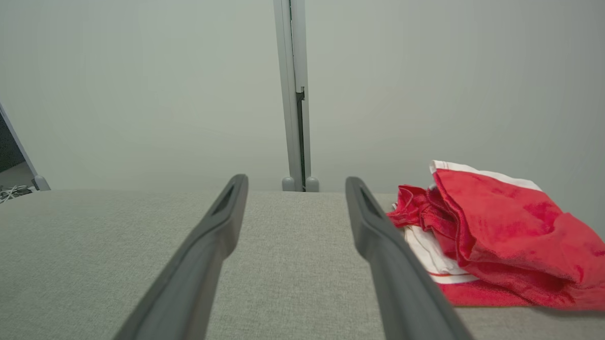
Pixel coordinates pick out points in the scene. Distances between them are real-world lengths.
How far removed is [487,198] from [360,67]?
0.420 metres

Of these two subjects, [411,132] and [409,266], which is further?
[411,132]

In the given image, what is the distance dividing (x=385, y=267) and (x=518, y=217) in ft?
0.905

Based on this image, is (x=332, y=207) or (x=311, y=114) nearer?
(x=332, y=207)

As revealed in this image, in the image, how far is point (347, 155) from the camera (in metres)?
0.693

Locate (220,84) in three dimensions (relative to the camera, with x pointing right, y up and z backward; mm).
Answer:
(-216, 225, -651)

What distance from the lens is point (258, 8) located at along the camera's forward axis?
0.559 meters

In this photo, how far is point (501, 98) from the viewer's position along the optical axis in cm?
57.3

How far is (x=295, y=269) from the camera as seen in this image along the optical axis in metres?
0.278

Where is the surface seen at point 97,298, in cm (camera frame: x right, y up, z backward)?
(-21.9, -13.7, -25.5)

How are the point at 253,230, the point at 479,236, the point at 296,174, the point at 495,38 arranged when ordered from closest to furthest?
the point at 479,236 < the point at 253,230 < the point at 495,38 < the point at 296,174

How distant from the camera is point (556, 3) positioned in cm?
47.5

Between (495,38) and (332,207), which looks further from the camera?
(495,38)

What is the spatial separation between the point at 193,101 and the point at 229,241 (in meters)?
0.696

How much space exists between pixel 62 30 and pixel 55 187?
1.989 ft

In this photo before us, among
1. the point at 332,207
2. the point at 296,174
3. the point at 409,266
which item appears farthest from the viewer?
the point at 296,174

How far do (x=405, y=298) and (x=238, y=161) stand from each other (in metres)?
0.725

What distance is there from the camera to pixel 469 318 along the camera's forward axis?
0.222 m

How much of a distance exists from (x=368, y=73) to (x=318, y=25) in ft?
0.517

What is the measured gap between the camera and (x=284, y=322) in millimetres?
225

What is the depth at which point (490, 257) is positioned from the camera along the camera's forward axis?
0.727 feet

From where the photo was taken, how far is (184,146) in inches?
29.61

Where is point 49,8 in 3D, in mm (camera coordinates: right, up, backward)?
(-683, 435, -619)
